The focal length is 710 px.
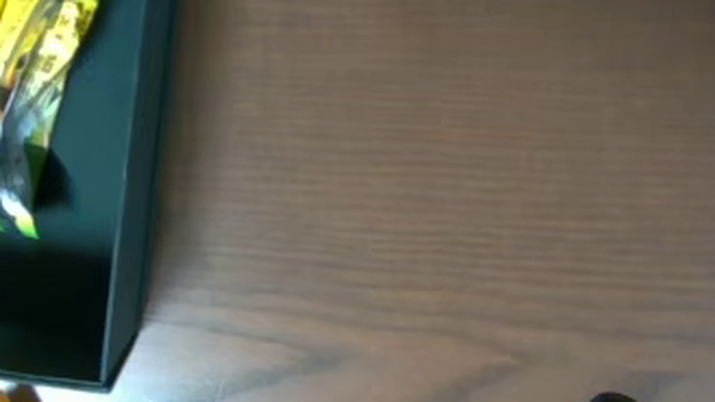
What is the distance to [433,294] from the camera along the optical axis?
34.8 centimetres

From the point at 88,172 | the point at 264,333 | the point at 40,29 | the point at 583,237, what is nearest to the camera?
the point at 40,29

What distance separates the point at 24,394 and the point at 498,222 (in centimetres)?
24.0

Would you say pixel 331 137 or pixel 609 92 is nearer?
pixel 331 137

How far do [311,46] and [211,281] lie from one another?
12.0 cm

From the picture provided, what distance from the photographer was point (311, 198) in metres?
0.33

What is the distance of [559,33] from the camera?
1.145ft

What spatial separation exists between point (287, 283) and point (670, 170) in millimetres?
188

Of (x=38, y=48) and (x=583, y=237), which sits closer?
(x=38, y=48)

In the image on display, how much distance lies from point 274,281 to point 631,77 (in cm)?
19.2

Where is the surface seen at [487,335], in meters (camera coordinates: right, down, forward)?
(0.060, 0.064, 0.354)

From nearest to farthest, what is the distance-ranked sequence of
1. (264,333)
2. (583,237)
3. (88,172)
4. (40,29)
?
(40,29)
(88,172)
(264,333)
(583,237)

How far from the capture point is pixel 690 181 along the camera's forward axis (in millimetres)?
365

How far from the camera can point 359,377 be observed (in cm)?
34.4

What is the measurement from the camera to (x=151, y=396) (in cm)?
32.7

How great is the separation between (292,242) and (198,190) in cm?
5.0

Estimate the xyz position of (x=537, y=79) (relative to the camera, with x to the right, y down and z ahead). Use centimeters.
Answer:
(8.2, -5.7, 34.9)

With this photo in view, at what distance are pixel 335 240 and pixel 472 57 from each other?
0.348 ft

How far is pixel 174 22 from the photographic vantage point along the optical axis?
0.31m

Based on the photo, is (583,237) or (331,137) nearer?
(331,137)

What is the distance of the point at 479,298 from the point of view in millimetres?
352

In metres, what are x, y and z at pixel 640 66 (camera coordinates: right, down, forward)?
(0.129, -0.063, 0.357)

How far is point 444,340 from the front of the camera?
13.79 inches
